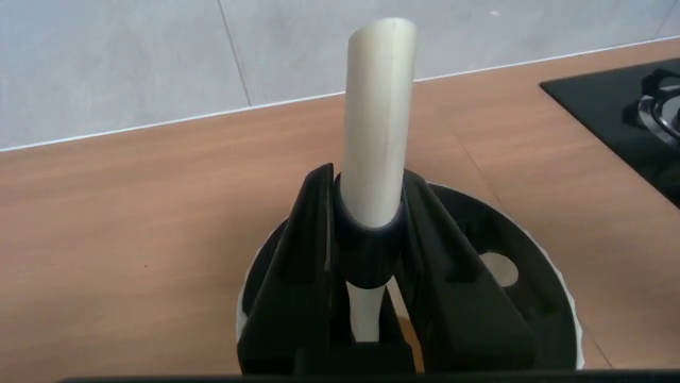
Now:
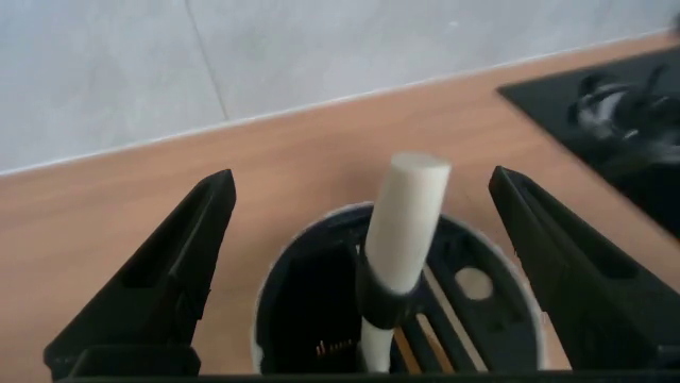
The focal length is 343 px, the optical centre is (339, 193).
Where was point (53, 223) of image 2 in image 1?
[71, 198]
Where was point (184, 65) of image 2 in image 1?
[207, 45]
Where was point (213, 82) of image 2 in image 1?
[236, 64]
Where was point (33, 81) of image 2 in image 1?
[60, 56]
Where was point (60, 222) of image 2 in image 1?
[77, 198]
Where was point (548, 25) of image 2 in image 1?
[606, 15]
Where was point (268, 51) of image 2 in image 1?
[294, 34]
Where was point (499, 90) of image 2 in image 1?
[543, 86]
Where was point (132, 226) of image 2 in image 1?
[144, 206]
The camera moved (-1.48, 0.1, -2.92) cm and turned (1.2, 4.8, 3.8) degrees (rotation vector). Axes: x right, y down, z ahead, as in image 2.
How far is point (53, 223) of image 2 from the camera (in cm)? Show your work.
Same point in image 1: (71, 198)
Lens distortion: small
Without the rotation = (71, 198) rotated by (-1.2, -4.8, -3.8) degrees = (22, 226)
Disparity in x = 22 − 53 = -31 px
Pixels from centre = 22 − 339 = -317 px
Depth = (focal length × move right − pixels from centre × move ahead) ÷ disparity = (343 × (-1.48) − (-317) × (-2.92)) ÷ (-31) = (-507.64 − 925.64) ÷ (-31) = -1433.28 ÷ (-31) = 46.2 cm
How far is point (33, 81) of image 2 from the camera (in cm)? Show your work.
Same point in image 1: (60, 56)
Lens distortion: too large to triangulate
Depth ≈ 49.3 cm
